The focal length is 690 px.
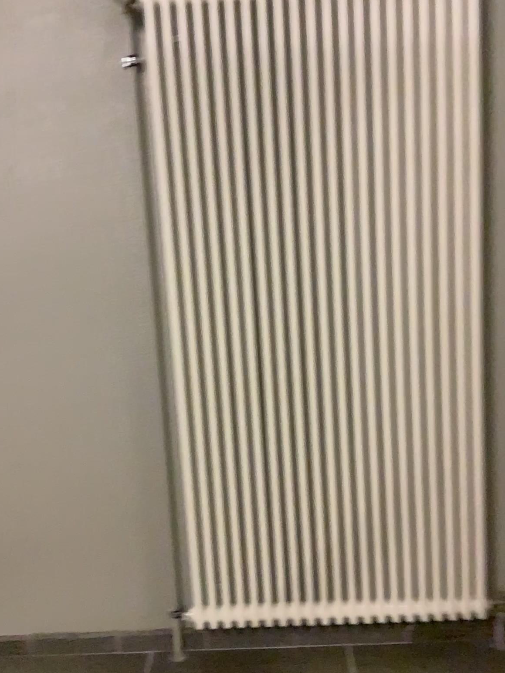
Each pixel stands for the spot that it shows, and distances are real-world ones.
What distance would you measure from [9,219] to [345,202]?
1.06 metres

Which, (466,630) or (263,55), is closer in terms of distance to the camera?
(263,55)

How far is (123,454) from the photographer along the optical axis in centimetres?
233

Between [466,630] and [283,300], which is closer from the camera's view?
[283,300]

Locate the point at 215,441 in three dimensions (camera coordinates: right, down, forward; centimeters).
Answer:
(-12, 33, 221)

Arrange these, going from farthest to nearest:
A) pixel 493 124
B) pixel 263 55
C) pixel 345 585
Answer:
pixel 345 585
pixel 493 124
pixel 263 55

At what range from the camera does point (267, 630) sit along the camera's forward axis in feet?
7.90

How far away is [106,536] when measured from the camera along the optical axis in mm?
2380

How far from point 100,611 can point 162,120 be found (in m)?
1.66

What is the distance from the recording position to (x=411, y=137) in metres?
2.01

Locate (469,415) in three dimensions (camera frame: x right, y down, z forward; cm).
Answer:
(67, 24, 215)

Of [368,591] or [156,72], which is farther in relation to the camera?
[368,591]

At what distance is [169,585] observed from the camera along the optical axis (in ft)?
7.90

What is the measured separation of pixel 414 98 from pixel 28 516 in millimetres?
1833

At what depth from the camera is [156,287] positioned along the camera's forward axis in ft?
7.27

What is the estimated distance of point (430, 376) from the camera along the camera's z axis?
2154 millimetres

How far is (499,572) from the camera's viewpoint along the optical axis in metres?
2.40

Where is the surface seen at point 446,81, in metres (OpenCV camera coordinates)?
(0.56, -0.73, 1.98)

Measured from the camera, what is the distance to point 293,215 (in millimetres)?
2080

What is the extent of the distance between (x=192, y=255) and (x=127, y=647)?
4.48 ft

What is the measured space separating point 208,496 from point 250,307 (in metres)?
0.64

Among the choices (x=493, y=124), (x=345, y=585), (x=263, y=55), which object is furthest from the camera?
(x=345, y=585)

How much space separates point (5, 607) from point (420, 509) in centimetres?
147
